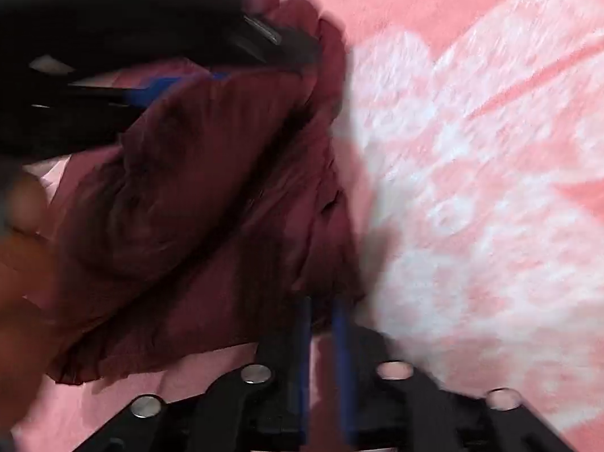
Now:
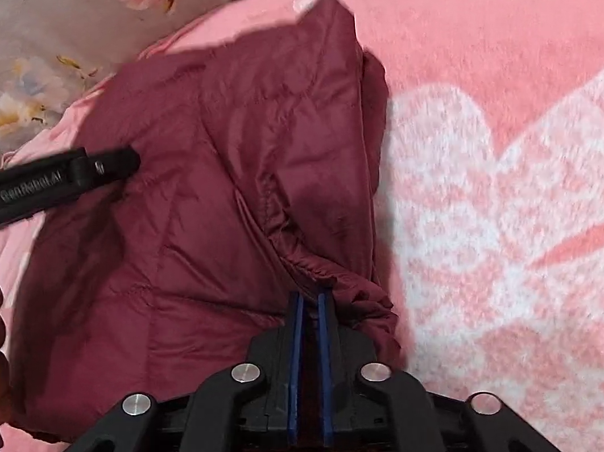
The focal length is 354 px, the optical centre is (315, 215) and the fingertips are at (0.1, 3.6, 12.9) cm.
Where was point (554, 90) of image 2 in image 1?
[481, 9]
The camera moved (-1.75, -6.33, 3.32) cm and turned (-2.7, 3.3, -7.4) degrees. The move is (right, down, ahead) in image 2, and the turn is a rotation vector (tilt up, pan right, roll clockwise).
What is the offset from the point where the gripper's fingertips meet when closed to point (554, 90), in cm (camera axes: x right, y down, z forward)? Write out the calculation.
In image 1: (481, 9)
Lens distortion: too large to triangulate
Estimated depth: about 16.1 cm
Right of the camera: about 13.9 cm
Down from the camera: about -7.3 cm
From the fingertips = (right, down, depth) - fingertips = (13.9, -7.3, 16.1) - (0.1, 3.6, 12.9) = (13.8, -10.9, 3.2) cm
Between the fingers? no
